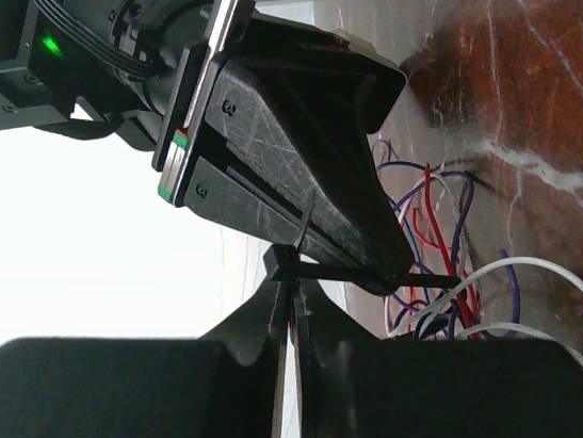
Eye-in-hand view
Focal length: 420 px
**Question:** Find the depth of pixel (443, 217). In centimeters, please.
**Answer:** Around 19.8 cm.

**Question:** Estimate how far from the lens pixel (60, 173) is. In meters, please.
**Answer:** 0.713 m from the camera.

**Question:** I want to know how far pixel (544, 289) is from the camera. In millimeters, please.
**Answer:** I'd estimate 122 mm.

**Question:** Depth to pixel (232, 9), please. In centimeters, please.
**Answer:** Maybe 13.1 cm.

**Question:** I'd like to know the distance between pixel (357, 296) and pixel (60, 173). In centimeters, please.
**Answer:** Close to 54.6 cm.

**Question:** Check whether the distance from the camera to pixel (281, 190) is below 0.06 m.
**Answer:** no

